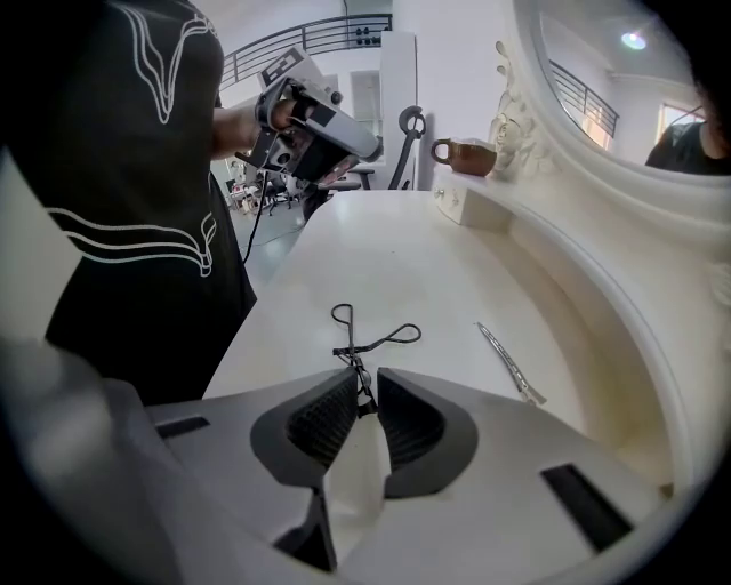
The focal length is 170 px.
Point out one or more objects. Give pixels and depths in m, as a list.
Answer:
- black eyelash curler [352,347]: 0.134 m

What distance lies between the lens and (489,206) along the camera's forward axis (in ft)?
0.86

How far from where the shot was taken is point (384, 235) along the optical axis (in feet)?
0.90

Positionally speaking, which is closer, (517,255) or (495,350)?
(495,350)

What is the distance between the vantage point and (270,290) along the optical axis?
187 mm

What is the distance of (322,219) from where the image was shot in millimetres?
342

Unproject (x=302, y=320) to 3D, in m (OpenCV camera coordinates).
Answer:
(-0.062, 0.031, 0.156)

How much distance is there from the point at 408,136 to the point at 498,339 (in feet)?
3.40

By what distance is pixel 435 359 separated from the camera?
12.3 cm

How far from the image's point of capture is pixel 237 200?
2.92 m

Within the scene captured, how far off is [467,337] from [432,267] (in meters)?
0.10

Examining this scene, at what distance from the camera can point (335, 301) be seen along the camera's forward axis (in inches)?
6.81

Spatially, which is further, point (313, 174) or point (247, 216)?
point (247, 216)

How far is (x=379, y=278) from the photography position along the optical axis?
0.20 meters

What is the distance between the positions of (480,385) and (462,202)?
302 millimetres

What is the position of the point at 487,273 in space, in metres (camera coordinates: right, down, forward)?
(0.153, -0.018, 0.195)

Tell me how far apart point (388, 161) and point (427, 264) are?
1439mm

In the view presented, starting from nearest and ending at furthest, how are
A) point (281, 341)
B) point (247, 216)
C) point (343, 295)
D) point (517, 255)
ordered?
point (281, 341) → point (343, 295) → point (517, 255) → point (247, 216)
